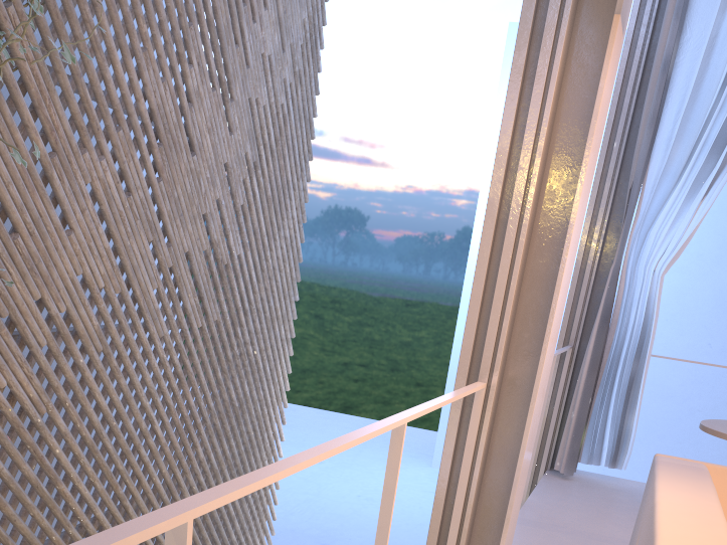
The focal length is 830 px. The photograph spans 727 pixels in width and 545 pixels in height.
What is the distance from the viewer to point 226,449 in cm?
459

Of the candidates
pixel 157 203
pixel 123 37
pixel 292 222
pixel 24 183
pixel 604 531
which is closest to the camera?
pixel 604 531

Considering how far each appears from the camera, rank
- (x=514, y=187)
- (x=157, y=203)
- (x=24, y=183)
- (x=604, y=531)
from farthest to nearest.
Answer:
(x=157, y=203) → (x=24, y=183) → (x=604, y=531) → (x=514, y=187)

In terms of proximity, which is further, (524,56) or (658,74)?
(658,74)

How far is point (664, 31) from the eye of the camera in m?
3.15

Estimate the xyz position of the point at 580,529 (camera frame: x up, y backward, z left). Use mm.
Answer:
(-744, -2522, -684)

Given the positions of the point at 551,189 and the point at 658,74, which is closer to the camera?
the point at 551,189

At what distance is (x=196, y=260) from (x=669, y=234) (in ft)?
6.50

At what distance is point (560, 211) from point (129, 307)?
7.06ft

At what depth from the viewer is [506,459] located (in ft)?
5.50

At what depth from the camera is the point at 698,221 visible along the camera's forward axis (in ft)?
10.9

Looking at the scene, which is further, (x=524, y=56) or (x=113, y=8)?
(x=113, y=8)

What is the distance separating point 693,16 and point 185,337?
7.40 ft

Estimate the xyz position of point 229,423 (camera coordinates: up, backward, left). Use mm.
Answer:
(-793, -4782, 758)

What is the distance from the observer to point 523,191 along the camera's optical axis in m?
1.63

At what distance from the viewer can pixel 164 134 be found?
12.0 ft

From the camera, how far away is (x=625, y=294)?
3381mm

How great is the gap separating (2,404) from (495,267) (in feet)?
5.50

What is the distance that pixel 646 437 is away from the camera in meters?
9.16

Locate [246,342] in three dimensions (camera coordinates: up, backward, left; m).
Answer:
(-0.36, -4.80, 0.64)

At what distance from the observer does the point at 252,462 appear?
5063mm

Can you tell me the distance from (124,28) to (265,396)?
233 centimetres

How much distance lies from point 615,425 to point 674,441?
6.32 m
